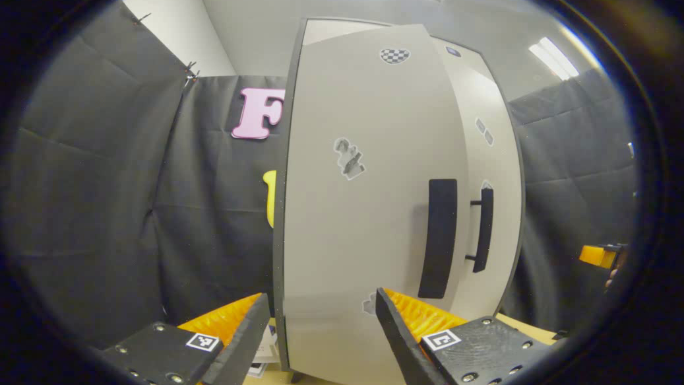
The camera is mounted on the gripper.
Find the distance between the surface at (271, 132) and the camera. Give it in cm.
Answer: Roughly 95.1 cm
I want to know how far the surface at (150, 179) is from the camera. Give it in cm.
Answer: Roughly 67.0 cm
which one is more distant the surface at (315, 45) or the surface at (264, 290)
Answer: The surface at (264, 290)
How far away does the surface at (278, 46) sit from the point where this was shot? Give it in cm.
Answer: Roughly 183.7 cm
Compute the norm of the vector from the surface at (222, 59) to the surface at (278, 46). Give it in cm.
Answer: Roughly 70.4 cm
